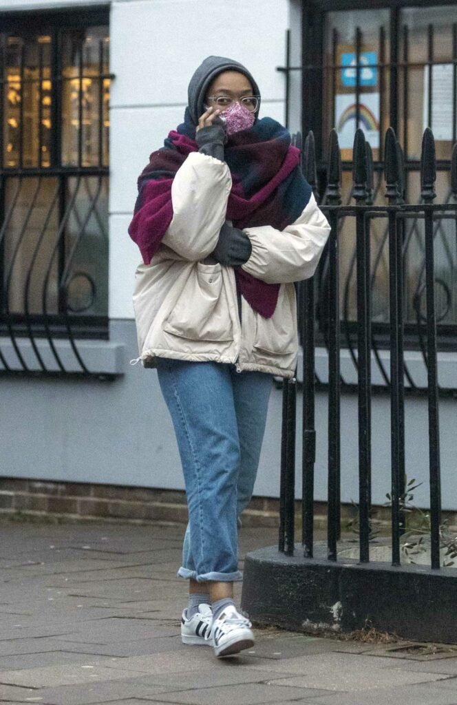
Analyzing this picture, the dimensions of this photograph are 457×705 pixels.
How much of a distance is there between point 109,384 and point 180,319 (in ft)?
23.2

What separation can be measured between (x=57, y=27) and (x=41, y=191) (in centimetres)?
100

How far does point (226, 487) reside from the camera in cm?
855

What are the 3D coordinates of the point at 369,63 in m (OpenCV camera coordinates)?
(0.76, -1.55, 14.53)

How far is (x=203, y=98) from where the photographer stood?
874 cm

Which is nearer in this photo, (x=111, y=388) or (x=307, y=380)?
(x=307, y=380)

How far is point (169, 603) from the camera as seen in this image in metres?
10.6

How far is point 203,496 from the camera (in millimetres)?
8561

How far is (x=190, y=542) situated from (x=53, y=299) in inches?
307

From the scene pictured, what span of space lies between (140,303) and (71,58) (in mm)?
7708

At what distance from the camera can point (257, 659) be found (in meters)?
8.44

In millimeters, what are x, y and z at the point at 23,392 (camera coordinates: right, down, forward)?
(-1216, 239, 16043)

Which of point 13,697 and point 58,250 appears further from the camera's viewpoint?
point 58,250

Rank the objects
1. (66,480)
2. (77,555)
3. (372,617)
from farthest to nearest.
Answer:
(66,480) > (77,555) > (372,617)

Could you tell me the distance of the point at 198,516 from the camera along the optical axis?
8582mm

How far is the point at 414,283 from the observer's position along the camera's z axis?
1427 cm

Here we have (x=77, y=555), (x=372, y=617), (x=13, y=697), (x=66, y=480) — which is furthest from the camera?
(x=66, y=480)

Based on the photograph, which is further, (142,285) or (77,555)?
(77,555)

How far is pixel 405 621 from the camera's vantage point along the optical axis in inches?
349

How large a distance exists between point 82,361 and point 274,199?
22.1 ft

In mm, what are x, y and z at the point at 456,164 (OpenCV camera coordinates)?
(745, -612, 8824)

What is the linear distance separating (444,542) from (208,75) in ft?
6.21

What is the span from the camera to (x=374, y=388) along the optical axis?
13977 millimetres
